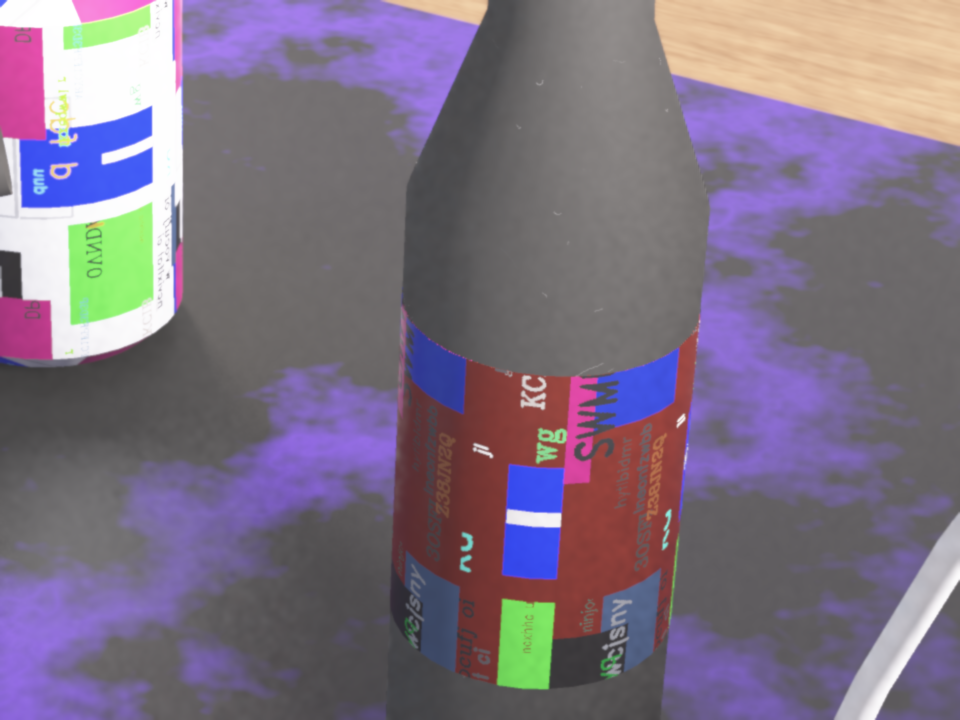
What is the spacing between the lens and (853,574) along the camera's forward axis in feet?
2.386

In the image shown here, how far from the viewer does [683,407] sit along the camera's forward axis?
1.974 ft

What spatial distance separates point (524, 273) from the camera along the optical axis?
22.32 inches

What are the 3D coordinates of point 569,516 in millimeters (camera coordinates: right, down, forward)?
(18, 31, 595)

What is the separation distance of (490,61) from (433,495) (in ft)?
0.303

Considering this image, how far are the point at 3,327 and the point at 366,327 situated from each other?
0.100 meters

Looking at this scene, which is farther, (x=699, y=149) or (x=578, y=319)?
(x=699, y=149)

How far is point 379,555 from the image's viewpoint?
0.725 m

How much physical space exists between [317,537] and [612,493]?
0.151 metres

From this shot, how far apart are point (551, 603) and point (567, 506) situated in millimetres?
23

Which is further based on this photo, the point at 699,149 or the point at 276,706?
the point at 699,149

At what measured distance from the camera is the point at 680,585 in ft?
2.362

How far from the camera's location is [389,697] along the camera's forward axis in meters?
0.647

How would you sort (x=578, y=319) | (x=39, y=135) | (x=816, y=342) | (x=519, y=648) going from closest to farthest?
1. (x=578, y=319)
2. (x=519, y=648)
3. (x=39, y=135)
4. (x=816, y=342)

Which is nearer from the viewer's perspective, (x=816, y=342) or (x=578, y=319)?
(x=578, y=319)

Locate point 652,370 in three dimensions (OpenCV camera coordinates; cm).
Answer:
(3.4, 0.2, 58.5)

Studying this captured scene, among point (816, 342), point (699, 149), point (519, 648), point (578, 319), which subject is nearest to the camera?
point (578, 319)

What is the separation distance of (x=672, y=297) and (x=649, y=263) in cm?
1.2

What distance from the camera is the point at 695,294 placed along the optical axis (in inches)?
23.20

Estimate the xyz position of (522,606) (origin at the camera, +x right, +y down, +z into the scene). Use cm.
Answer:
(0.9, 5.0, 60.6)

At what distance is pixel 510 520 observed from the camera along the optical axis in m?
0.596

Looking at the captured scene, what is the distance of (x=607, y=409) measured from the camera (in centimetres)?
58.4

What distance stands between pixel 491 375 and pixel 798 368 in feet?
0.800
